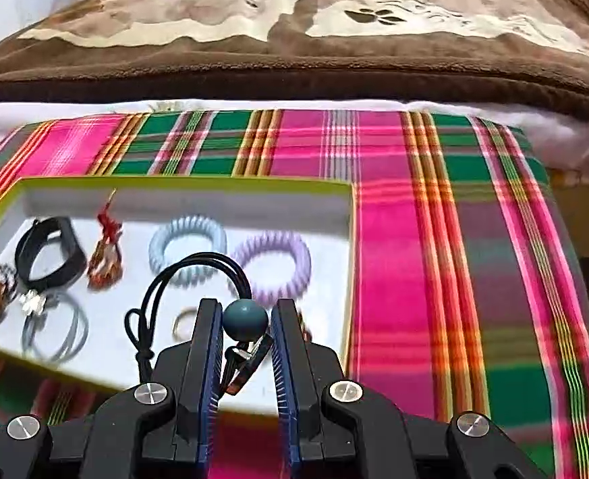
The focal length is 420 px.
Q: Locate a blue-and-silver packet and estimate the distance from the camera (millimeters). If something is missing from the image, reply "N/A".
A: N/A
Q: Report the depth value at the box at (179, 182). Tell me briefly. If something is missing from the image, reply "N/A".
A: Somewhere near 278 mm.
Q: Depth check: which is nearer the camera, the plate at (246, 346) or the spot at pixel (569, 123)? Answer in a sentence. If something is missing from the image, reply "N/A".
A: N/A
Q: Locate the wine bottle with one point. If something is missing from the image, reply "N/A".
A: N/A
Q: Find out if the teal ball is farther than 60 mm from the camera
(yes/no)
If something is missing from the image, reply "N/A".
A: yes
